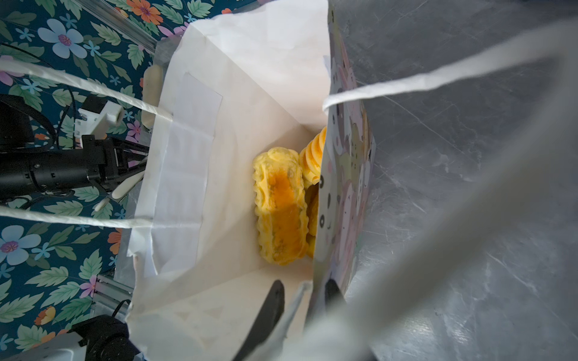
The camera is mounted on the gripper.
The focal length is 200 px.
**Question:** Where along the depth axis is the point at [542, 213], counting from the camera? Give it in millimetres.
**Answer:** about 252mm

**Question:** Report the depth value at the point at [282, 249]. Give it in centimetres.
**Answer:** about 25.2cm

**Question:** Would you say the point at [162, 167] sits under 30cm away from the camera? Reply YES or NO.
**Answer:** YES

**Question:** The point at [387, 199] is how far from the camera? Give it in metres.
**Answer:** about 0.325m

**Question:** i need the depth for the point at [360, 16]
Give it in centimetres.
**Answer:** about 39.7cm

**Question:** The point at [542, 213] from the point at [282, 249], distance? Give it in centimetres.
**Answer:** about 32.5cm

